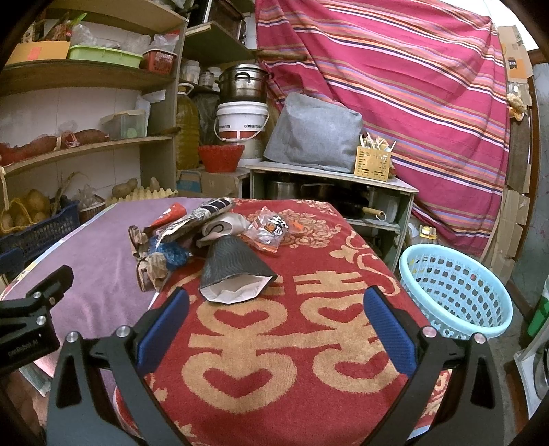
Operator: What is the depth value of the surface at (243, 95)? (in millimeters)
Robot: About 970 millimeters
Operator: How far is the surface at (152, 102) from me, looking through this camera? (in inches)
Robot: About 30.6 inches
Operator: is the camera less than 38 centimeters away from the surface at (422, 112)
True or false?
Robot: False
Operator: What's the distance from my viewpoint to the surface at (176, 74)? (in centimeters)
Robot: About 71.2 centimeters
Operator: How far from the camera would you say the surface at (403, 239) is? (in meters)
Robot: About 0.832 meters
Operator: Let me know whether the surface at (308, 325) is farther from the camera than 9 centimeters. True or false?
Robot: True
